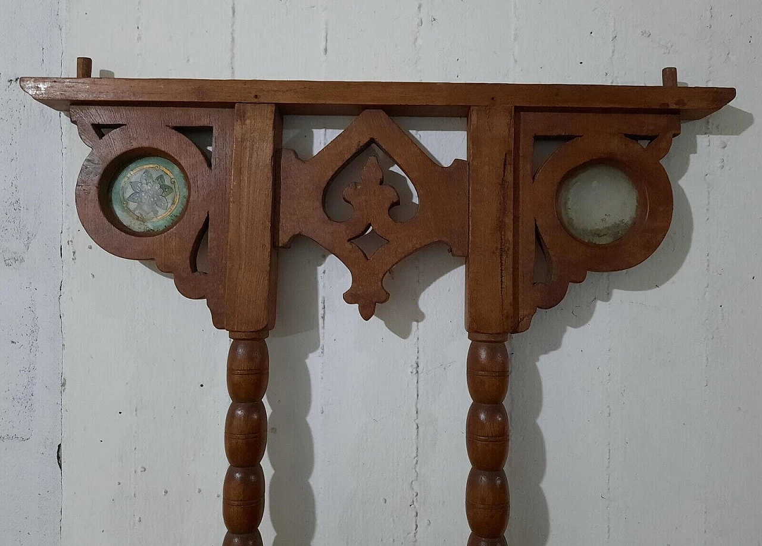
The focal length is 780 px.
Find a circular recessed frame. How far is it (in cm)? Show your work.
Pixel: (598, 203)
Endpoints: (562, 183), (633, 223)
Apparent size = √((633 - 562)² + (223 - 183)²) = 81 px
Physical size ≈ 7.5 cm
Distance = focal length · physical size / apparent size = 780 · 7.5 / 81 = 72.2 cm
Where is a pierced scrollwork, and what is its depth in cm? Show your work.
Pixel: (155, 190)
Endpoints: (114, 108), (222, 323)
Apparent size = √((222 - 114)² + (323 - 108)²) = 241 px
Physical size ≈ 21.6 cm
Distance = focal length · physical size / apparent size = 780 · 21.6 / 241 = 69.9 cm
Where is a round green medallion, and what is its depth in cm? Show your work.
Pixel: (149, 195)
Endpoints: (121, 222), (178, 167)
Apparent size = √((178 - 121)² + (222 - 167)²) = 79 px
Physical size ≈ 7.2 cm
Distance = focal length · physical size / apparent size = 780 · 7.2 / 79 = 71.1 cm
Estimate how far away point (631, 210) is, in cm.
71.7
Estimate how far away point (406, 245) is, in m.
0.70
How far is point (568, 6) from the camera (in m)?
0.74
